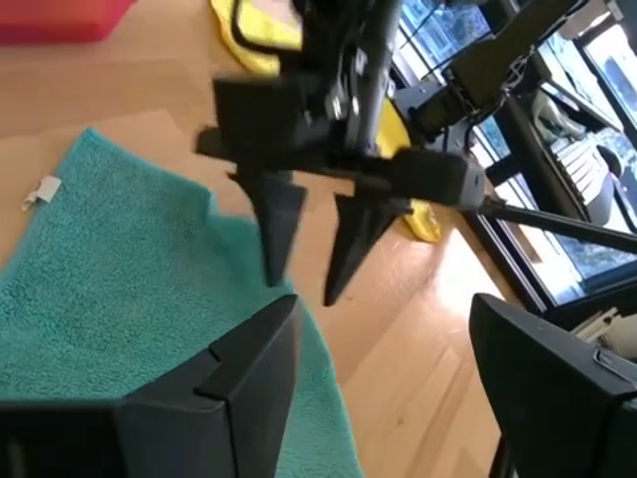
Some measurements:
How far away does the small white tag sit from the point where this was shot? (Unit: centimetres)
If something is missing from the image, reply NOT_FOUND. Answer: 28.2
